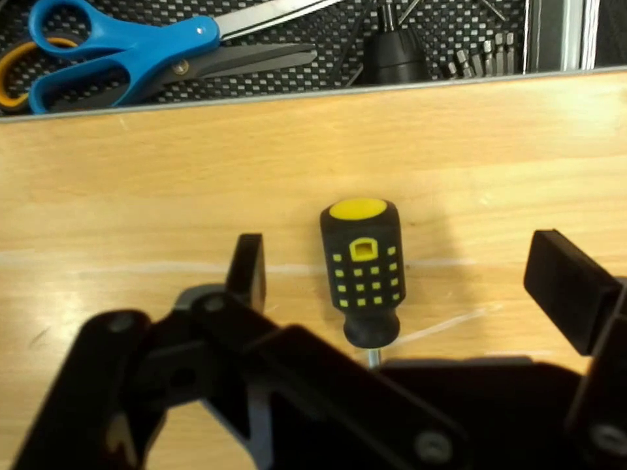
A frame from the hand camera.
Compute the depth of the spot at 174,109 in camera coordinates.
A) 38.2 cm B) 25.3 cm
B)
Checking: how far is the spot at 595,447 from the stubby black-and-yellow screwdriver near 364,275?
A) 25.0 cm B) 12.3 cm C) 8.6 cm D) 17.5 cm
D)
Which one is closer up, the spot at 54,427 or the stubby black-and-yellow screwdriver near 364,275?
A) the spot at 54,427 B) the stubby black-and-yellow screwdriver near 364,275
A)
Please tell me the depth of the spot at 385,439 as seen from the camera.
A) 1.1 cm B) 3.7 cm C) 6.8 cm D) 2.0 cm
C)
